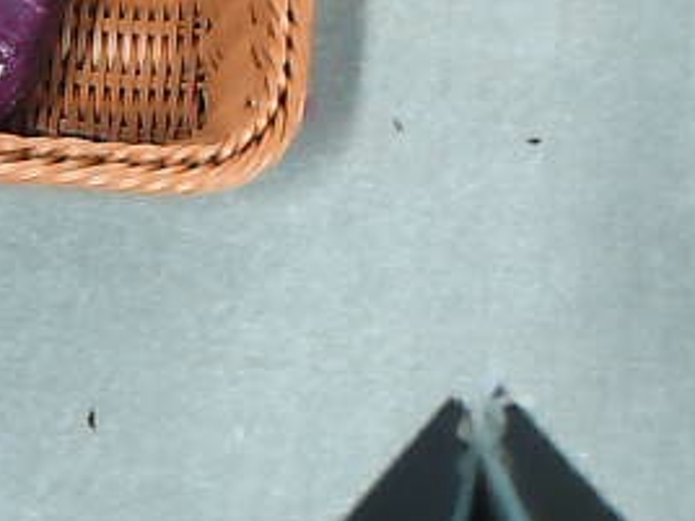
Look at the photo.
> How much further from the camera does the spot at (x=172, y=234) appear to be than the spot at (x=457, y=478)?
about 12.3 inches
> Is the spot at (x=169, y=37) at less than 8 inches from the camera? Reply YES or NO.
NO
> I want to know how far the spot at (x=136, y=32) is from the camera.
about 17.0 inches
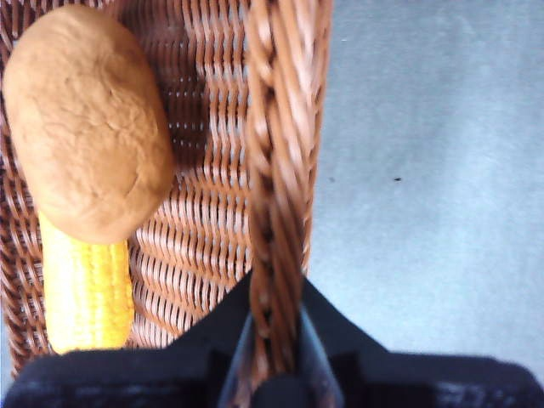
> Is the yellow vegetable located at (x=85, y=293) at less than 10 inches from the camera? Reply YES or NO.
YES
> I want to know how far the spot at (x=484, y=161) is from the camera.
about 12.1 inches
